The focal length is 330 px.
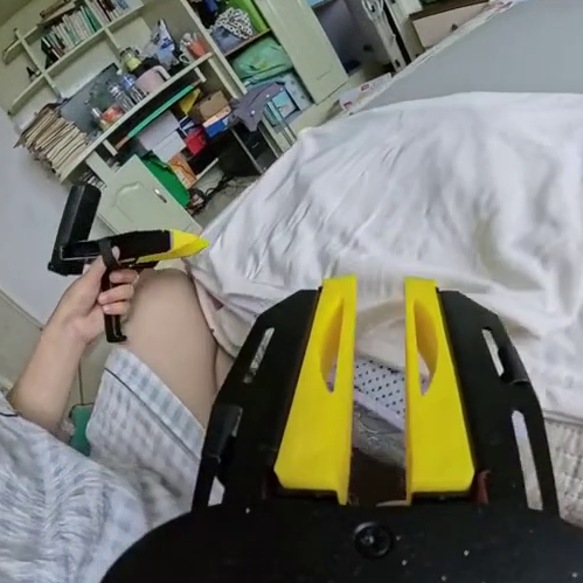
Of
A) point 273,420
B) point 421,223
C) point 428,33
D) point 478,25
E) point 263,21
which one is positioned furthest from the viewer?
point 263,21

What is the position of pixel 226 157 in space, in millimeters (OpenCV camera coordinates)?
(-551, -1041, 2503)

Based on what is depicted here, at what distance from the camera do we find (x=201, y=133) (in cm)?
241.6

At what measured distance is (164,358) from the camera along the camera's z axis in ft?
1.504

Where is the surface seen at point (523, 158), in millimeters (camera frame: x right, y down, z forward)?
(199, -121, 226)

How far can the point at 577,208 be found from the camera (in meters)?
0.170

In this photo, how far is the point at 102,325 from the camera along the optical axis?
404 mm

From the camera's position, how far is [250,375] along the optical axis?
9.0cm

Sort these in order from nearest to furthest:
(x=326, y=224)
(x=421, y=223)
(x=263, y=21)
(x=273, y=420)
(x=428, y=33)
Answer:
(x=273, y=420) → (x=421, y=223) → (x=326, y=224) → (x=428, y=33) → (x=263, y=21)

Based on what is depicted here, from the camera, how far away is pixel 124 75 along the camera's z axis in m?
1.823

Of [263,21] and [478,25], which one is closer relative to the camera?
[478,25]

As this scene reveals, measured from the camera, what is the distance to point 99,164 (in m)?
1.892

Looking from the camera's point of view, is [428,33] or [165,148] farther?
[165,148]

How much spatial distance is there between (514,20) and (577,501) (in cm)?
121.8

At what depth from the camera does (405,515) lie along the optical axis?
0.150 feet

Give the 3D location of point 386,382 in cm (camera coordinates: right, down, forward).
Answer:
(6.5, 6.5, 21.9)

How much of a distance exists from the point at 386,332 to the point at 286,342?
0.513 ft

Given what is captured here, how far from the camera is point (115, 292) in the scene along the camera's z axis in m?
0.395

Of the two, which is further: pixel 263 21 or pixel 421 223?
pixel 263 21

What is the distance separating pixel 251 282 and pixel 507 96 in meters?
0.390

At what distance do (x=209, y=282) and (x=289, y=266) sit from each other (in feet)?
0.551

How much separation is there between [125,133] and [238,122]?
2.747 ft

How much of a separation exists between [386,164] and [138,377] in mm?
415
